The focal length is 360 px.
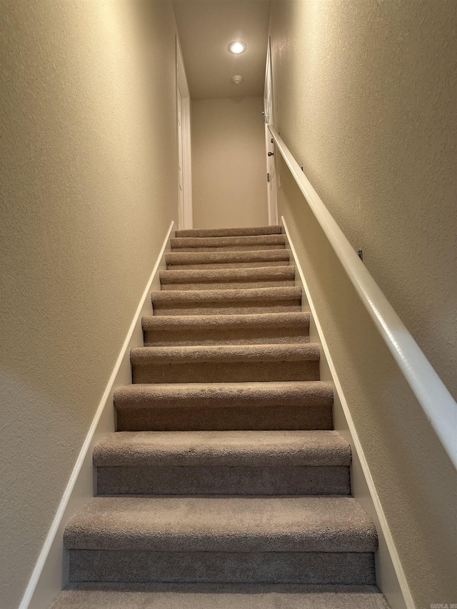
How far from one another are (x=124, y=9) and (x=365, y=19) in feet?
4.66

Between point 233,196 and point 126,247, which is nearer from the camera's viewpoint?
point 126,247

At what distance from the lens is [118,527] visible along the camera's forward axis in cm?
106

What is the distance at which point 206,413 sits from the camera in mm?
1511

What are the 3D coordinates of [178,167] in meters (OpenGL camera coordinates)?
(-0.51, 1.41, -3.74)

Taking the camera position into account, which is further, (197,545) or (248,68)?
(248,68)

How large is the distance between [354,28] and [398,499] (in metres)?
1.38

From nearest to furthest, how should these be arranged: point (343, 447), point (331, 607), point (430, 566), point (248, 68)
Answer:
1. point (430, 566)
2. point (331, 607)
3. point (343, 447)
4. point (248, 68)

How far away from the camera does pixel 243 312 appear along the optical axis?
216 cm

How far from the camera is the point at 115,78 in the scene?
68.6 inches

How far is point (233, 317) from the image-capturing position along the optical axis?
1.94m

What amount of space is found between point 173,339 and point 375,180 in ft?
4.40

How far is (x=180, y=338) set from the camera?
6.57 ft

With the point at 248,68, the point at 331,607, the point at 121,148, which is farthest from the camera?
the point at 248,68

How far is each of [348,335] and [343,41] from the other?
3.38 ft

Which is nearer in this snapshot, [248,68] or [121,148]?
[121,148]

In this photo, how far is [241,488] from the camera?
1.23 m

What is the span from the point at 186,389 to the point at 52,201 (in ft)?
2.80

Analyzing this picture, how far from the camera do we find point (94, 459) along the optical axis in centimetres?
126

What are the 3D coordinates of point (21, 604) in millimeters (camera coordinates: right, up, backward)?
(-496, -719, -875)

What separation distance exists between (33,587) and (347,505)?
2.90ft

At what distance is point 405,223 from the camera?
851 mm

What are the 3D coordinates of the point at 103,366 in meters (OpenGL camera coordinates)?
(-0.50, -0.25, -1.45)
